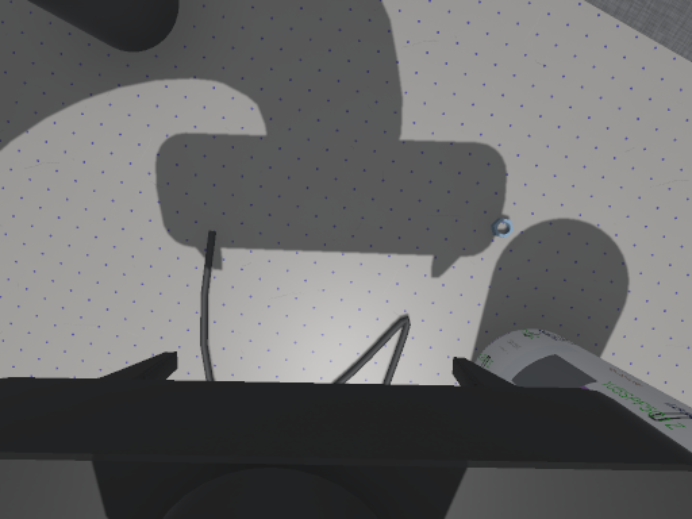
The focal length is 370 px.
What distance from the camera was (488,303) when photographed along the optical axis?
20.7 cm

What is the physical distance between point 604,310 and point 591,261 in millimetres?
29

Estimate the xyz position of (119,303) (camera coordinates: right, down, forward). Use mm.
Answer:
(-129, 25, 211)

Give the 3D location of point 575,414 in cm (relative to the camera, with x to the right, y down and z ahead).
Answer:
(4.6, 3.1, 7.5)

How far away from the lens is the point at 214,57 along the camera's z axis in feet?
0.645

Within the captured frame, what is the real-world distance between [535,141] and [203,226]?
0.611 ft

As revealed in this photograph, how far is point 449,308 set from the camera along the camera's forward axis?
208 millimetres

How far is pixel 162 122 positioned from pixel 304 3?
9.8 cm

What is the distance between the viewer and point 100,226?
20.7 centimetres

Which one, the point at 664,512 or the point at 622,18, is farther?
the point at 622,18

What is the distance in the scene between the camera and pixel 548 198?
20.1 cm

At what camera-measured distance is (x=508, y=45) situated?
19.3 cm

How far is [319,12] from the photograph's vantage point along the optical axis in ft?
0.635

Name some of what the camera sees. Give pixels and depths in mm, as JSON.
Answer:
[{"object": "nut", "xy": [507, 223], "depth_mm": 199}]

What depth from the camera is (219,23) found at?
0.640 ft

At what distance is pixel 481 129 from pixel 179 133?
0.163 metres

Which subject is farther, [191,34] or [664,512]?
[191,34]

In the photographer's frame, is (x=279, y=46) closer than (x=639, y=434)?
No
